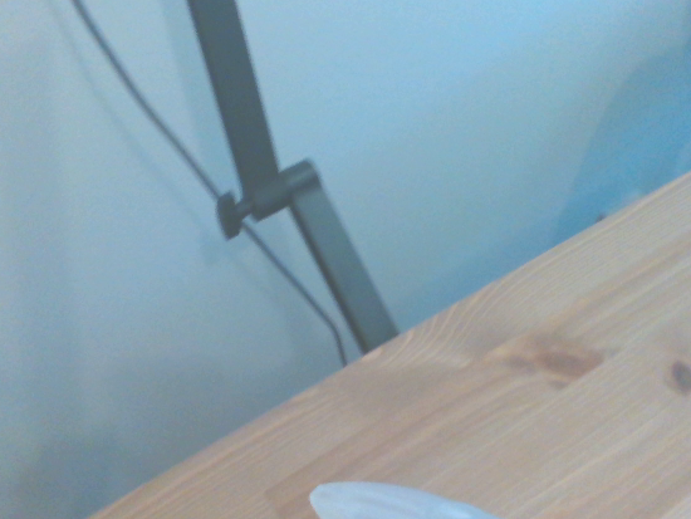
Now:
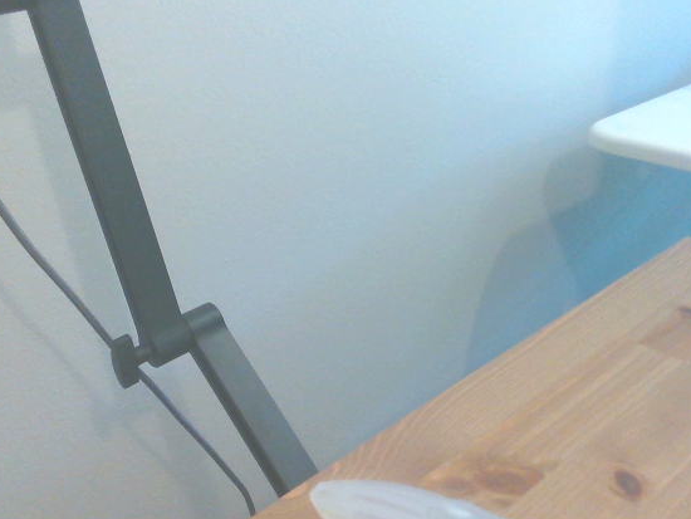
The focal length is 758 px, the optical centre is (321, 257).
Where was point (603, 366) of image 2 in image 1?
[689, 251]
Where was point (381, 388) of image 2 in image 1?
[476, 225]
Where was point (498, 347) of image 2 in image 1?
[604, 185]
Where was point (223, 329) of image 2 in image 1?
[317, 189]
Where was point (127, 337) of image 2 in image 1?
[231, 195]
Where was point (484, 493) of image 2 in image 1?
[543, 372]
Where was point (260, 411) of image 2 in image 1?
[347, 271]
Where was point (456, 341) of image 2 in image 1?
[560, 179]
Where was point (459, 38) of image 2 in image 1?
out of view
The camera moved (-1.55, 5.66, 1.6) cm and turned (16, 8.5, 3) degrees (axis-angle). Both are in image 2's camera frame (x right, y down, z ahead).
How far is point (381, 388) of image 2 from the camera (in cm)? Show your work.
Same point in image 1: (476, 225)
Lens distortion: small
Corrected for the turn = (476, 225) rotated by (-16, -8.5, -3) degrees = (367, 434)
Disparity in y = 434 − 388 = 46 px
Pixels from centre = 434 − 257 = 177 px
Depth = (focal length × move down − pixels from centre × move ahead) ÷ disparity = (758 × 5.66 − 177 × 1.6) ÷ 46 = (4290.28 − 283.2) ÷ 46 = 4007.08 ÷ 46 = 87.1 cm
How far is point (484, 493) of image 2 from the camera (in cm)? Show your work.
Same point in image 1: (543, 372)
Lens distortion: small
Corrected for the turn = (543, 372) rotated by (-16, -8.5, -3) degrees = (449, 587)
Disparity in y = 587 − 493 = 94 px
Pixels from centre = 587 − 257 = 330 px
Depth = (focal length × move down − pixels from centre × move ahead) ÷ disparity = (758 × 5.66 − 330 × 1.6) ÷ 94 = (4290.28 − 528) ÷ 94 = 3762.28 ÷ 94 = 40.0 cm
